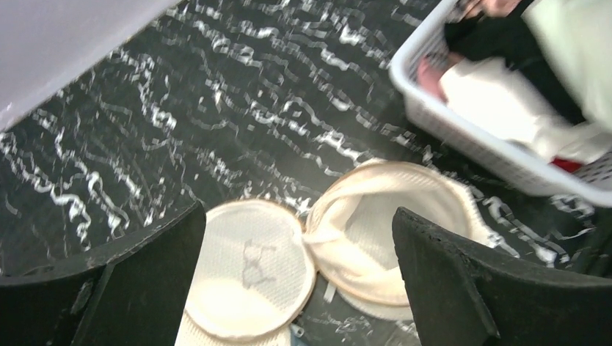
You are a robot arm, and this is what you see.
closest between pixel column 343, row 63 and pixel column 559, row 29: Pixel column 559, row 29.
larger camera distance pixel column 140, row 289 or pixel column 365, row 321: Pixel column 365, row 321.
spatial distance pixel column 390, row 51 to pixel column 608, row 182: 31.4 cm.
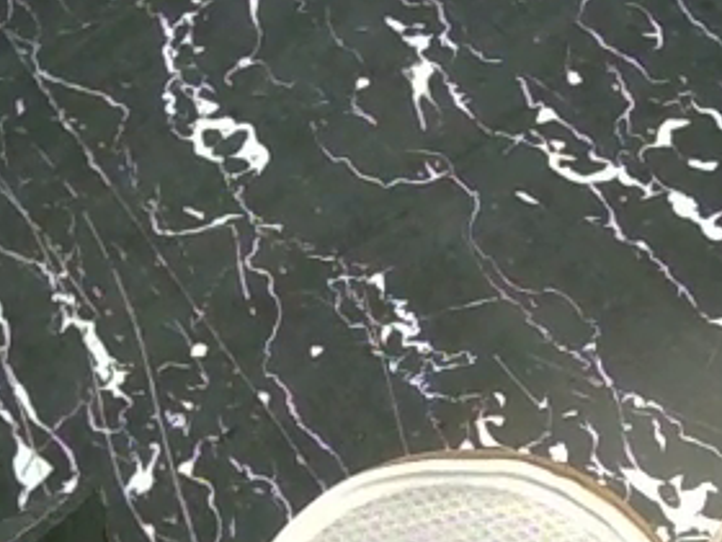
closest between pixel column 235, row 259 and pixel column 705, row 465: Pixel column 705, row 465.
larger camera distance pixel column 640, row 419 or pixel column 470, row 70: Pixel column 470, row 70.
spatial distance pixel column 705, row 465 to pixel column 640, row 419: 2.8 cm.
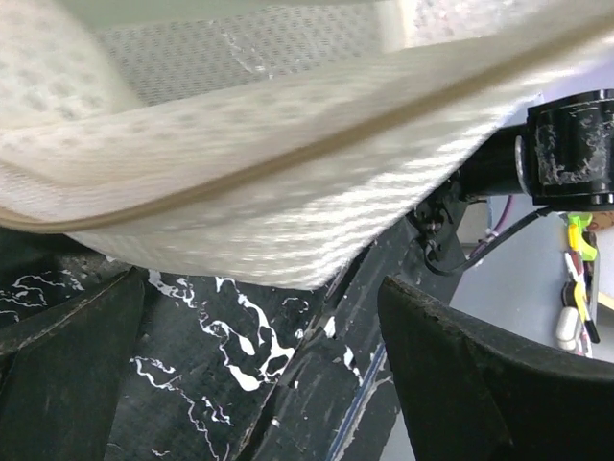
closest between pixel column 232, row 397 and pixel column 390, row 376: Pixel column 232, row 397.
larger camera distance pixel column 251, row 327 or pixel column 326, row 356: Pixel column 326, row 356.
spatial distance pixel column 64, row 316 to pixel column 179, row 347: 11.4 cm.
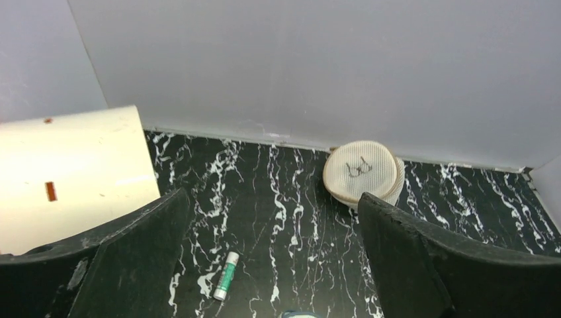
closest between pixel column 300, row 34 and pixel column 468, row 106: Pixel column 300, row 34.
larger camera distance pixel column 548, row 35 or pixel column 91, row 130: Pixel column 548, row 35.
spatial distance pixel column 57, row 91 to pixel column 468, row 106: 86.0 cm.
